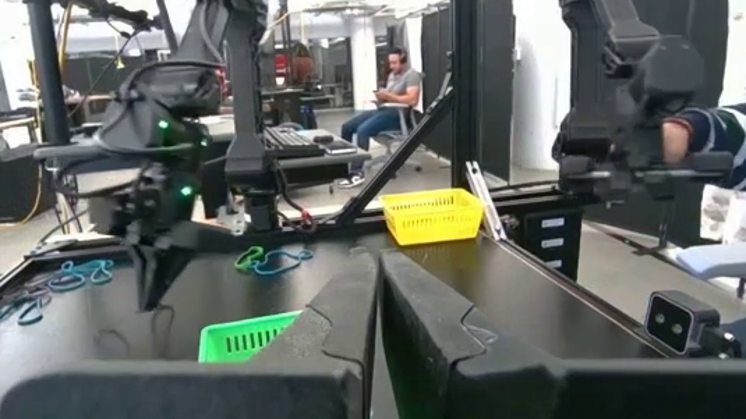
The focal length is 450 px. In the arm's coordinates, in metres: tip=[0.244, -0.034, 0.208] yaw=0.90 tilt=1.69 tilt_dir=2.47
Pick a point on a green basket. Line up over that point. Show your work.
Green basket: pixel (230, 340)
Where the gripper would land: below the picture
Gap right in the picture ≈ -0.117 m
Gap up in the picture ≈ 0.260 m
Picture right, in the arm's axes = (cos(yaw), sin(yaw)) = (cos(0.90), sin(0.90)) = (0.622, 0.783)
Picture up, in the arm's axes = (-sin(yaw), cos(yaw)) = (-0.783, 0.622)
Move = gap right × picture right + gap up × picture up = -0.117 × (0.622, 0.783) + 0.260 × (-0.783, 0.622) = (-0.276, 0.070) m
Goal = tip + move = (0.244, -0.034) + (-0.276, 0.070) = (-0.032, 0.036) m
Length of the move = √((-0.276)² + 0.070²) = 0.285 m
Lined up before the move (within 0.02 m)? 0.285 ≥ 0.02, so no
